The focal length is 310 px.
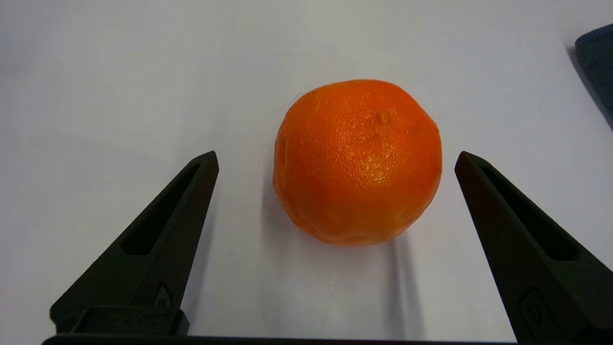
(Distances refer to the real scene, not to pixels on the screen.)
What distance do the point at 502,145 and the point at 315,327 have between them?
0.174 metres

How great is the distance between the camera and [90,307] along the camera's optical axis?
6.3 centimetres

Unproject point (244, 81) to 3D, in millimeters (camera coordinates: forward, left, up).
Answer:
(221, 45, 66)

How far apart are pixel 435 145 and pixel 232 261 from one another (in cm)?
11.2

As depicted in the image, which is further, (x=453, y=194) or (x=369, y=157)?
(x=453, y=194)

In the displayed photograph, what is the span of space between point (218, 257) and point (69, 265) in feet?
0.235

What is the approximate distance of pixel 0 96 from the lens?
196mm

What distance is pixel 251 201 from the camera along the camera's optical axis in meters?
0.176

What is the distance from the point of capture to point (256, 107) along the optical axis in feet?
0.689

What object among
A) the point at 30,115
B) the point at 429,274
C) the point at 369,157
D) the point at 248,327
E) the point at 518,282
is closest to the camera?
the point at 518,282

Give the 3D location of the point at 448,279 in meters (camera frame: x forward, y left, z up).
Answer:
(0.165, -0.075, -0.056)

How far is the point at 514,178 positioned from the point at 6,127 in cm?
31.8

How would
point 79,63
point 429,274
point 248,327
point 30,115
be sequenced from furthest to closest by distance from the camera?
point 79,63
point 30,115
point 429,274
point 248,327

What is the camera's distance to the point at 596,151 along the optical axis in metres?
0.219

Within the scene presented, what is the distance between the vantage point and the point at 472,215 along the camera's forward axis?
0.373 ft

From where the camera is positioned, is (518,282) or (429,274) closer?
(518,282)

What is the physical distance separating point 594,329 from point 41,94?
0.282 meters

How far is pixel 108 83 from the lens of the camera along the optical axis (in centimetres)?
20.8

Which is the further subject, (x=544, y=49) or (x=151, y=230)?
(x=544, y=49)

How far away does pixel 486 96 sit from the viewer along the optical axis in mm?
236

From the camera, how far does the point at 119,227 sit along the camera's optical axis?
0.162 meters

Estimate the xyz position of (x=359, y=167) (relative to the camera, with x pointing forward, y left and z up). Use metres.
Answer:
(0.114, -0.019, 0.002)

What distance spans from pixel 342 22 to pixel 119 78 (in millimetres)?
179
